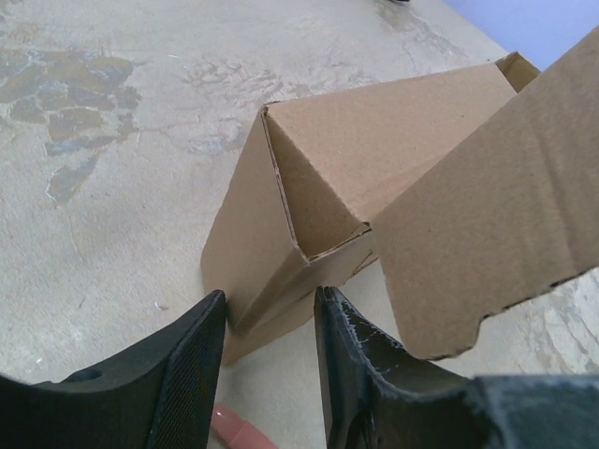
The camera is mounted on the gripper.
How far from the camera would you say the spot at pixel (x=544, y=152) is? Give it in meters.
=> 0.068 meters
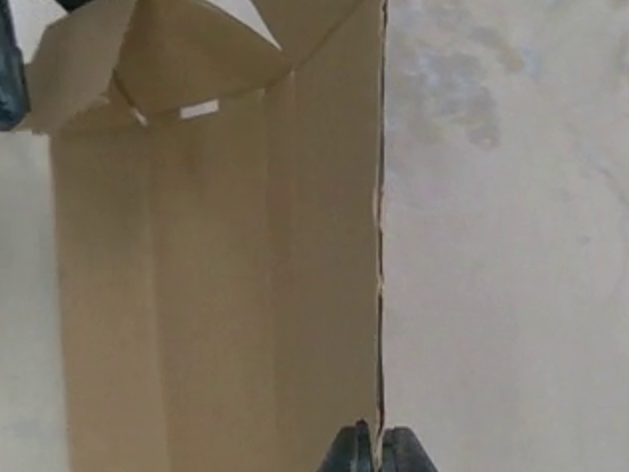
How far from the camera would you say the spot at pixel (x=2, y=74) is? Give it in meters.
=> 0.267 meters
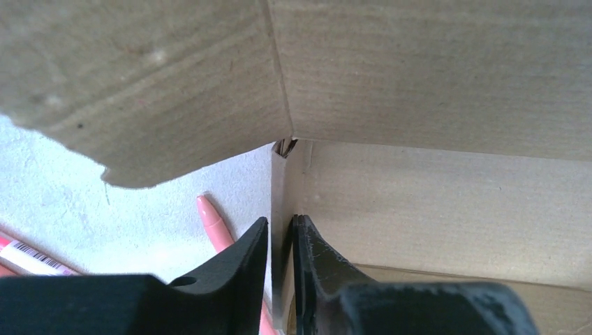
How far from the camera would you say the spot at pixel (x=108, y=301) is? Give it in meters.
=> 0.033 meters
